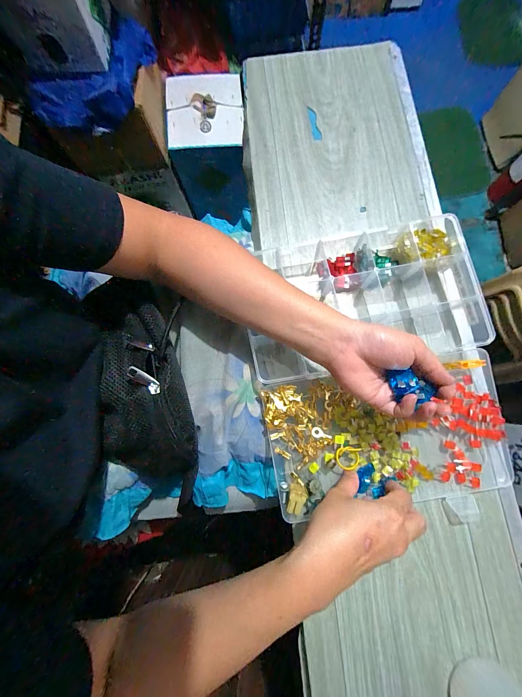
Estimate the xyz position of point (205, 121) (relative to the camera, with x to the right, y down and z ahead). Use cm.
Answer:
(-16.8, -68.9, 82.8)

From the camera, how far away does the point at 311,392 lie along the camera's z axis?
1.086 feet

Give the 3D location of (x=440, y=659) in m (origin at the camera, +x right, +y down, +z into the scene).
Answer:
(0.195, 0.337, 0.295)

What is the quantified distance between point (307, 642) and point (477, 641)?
184 millimetres

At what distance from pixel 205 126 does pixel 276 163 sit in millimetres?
601

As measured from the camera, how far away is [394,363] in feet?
0.844

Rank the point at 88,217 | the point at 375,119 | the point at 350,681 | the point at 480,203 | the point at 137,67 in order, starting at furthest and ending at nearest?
the point at 480,203 → the point at 137,67 → the point at 375,119 → the point at 350,681 → the point at 88,217

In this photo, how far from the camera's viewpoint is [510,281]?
2.478ft

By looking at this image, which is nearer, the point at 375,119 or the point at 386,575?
the point at 386,575

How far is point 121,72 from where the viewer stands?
66.5 centimetres

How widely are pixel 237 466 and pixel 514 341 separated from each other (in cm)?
83.9

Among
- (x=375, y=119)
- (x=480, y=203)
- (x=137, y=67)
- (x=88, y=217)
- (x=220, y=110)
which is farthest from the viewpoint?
(x=480, y=203)

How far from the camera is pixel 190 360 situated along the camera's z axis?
34.9cm

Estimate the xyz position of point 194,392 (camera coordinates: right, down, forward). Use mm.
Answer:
(-84, 55, 342)

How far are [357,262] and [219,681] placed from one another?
0.448 m

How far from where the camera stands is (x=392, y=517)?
0.796 ft

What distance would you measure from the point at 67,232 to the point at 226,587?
1.194 feet

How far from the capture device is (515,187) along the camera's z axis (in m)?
1.150

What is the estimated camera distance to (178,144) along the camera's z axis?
2.805 feet

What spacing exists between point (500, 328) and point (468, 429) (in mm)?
632

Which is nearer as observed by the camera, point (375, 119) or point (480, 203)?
point (375, 119)

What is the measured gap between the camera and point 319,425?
330mm

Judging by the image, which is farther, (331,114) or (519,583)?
(331,114)
